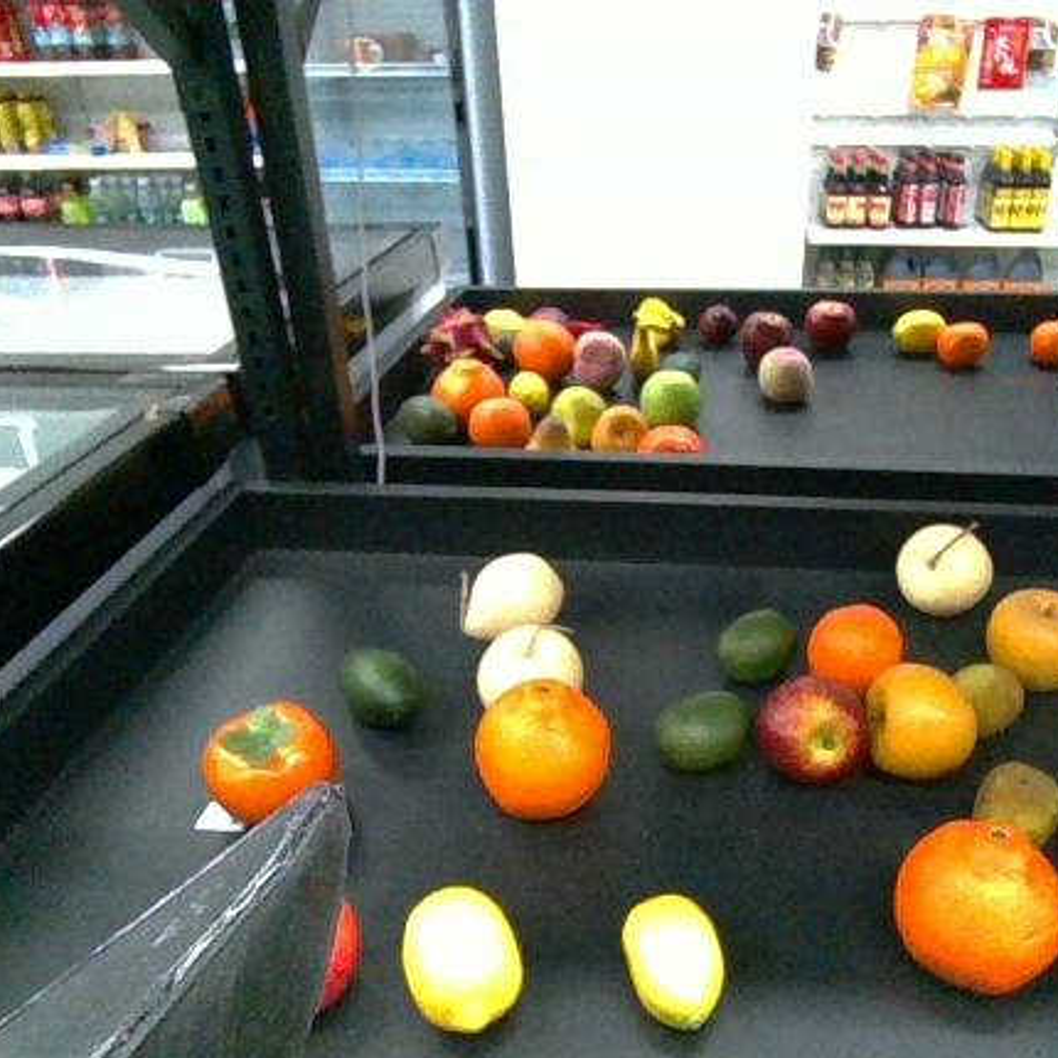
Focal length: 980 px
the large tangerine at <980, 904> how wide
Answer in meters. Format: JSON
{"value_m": 0.098}
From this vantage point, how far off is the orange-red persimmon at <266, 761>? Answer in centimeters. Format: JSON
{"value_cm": 67.7}
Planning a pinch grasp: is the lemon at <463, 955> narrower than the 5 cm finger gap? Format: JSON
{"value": false}
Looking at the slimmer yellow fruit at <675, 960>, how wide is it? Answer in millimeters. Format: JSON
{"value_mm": 56}
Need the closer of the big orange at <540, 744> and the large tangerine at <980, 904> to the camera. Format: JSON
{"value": "large tangerine"}
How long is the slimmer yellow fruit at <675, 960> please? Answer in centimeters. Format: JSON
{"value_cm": 7.9}
